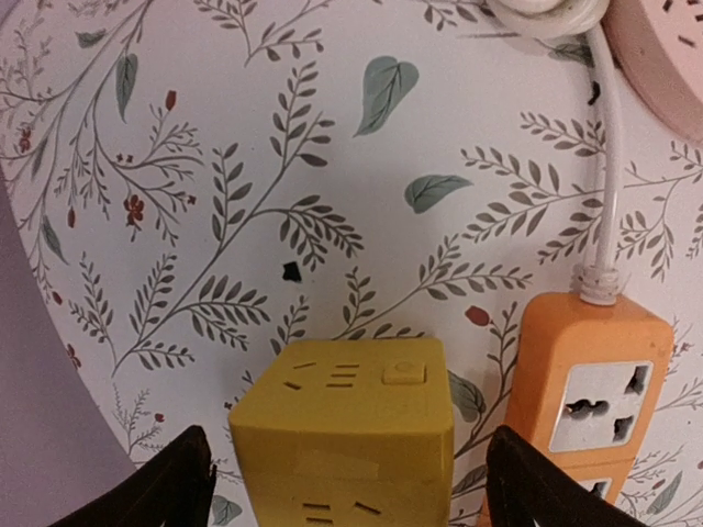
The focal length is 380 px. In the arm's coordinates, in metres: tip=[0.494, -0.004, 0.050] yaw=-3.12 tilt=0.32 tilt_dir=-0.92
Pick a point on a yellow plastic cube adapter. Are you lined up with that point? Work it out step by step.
Yellow plastic cube adapter: at (343, 430)
Where the gripper would land: (349, 451)
Offset right in the image ≈ 0.000 m
Offset up in the image ≈ 0.014 m
Image right, in the arm's axes = (cos(yaw), sin(yaw)) = (cos(-3.12), sin(-3.12)) = (-1.000, -0.022)
Image up, in the arm's axes = (-sin(yaw), cos(yaw)) = (0.022, -1.000)
Move = offset right × image right + offset up × image up = 0.000 × (-1.000, -0.022) + 0.014 × (0.022, -1.000) = (0.000, -0.014) m
Goal = tip + move = (0.494, -0.004) + (0.000, -0.014) = (0.494, -0.018) m
Distance to move = √(0.000² + (-0.014)²) = 0.014 m
Lined up (within 0.02 m)? 0.014 < 0.02, so yes
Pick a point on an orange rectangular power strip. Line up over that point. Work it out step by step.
Orange rectangular power strip: at (591, 361)
Where the gripper would land: (349, 451)
Offset right in the image ≈ 0.071 m
Offset up in the image ≈ 0.020 m
Image right, in the arm's axes = (cos(yaw), sin(yaw)) = (cos(-3.12), sin(-3.12)) = (-1.000, -0.022)
Image up, in the arm's axes = (-sin(yaw), cos(yaw)) = (0.022, -1.000)
Move = offset right × image right + offset up × image up = 0.071 × (-1.000, -0.022) + 0.020 × (0.022, -1.000) = (-0.071, -0.022) m
Goal = tip + move = (0.494, -0.004) + (-0.071, -0.022) = (0.423, -0.026) m
Distance to move = √((-0.071)² + (-0.022)²) = 0.074 m
Already lined up (within 0.02 m)? 0.074 ≥ 0.02, so no
